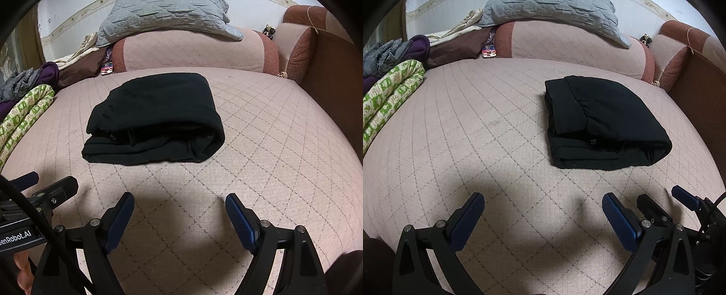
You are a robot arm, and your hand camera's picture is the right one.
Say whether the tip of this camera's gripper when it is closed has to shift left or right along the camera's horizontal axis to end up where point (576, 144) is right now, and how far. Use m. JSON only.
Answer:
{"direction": "right", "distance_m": 0.044}

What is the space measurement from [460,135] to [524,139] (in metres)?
0.108

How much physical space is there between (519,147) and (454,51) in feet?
2.001

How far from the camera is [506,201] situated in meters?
0.144

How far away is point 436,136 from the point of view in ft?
0.633

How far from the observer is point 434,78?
36.4 centimetres

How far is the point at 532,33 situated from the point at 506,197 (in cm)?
63.8

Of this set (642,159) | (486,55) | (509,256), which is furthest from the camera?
(486,55)

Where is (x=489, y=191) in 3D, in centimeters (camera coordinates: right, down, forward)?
(-6.2, 4.4, 14.9)

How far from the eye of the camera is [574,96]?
195 mm

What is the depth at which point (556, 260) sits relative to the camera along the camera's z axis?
10.7 cm

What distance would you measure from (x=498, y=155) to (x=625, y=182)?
0.584ft

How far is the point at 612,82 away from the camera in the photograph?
22.6 centimetres

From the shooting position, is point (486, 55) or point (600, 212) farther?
point (486, 55)

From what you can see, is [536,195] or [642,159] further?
[642,159]

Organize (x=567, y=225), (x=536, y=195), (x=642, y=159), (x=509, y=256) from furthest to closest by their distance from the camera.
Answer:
1. (x=642, y=159)
2. (x=536, y=195)
3. (x=567, y=225)
4. (x=509, y=256)

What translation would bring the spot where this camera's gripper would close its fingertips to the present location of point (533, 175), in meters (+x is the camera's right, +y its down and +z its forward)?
(-0.011, -0.007, 0.037)

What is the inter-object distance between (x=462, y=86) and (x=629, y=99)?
1.291ft

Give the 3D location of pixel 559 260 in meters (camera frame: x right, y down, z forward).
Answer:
(0.017, 0.107, 0.107)

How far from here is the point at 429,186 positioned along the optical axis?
138mm

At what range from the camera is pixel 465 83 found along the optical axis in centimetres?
32.0

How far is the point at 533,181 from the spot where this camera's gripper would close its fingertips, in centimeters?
3.4

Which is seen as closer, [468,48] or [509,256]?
[509,256]

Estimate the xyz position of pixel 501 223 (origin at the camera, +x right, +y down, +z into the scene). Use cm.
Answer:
(-4.3, 7.4, 12.8)

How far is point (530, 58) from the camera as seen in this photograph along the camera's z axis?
51.8 centimetres

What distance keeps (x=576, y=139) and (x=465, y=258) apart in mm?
195

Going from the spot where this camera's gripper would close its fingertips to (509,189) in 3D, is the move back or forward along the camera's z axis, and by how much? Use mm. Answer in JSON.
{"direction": "forward", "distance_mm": 23}
